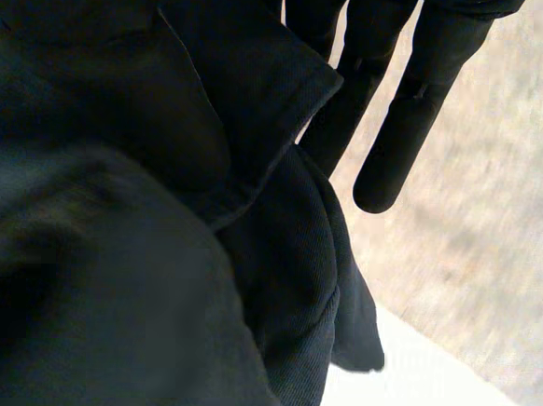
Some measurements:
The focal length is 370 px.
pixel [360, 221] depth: 0.58 metres
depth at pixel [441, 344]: 0.56 metres
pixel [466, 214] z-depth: 0.53 metres
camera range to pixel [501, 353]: 0.54 metres
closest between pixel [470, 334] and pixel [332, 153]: Pixel [332, 153]
